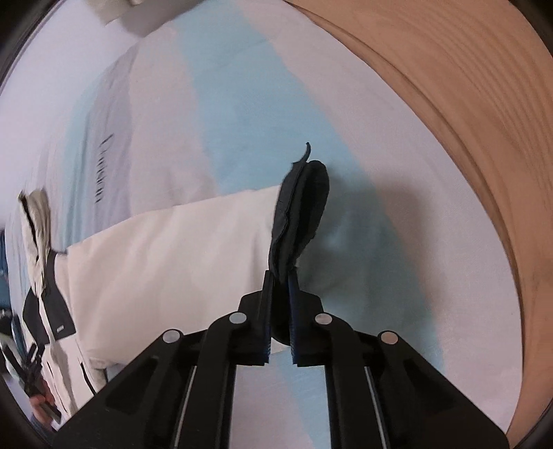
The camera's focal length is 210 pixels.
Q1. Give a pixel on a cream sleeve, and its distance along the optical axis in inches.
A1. (x=166, y=249), 8.0 inches

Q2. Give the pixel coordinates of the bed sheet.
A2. (x=221, y=90)

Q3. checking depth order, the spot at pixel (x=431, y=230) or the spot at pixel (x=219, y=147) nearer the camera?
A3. The spot at pixel (x=431, y=230).

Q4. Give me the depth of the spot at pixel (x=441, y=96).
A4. 5.3 inches.

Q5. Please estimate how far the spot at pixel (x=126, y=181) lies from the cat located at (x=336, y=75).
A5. No cat visible.

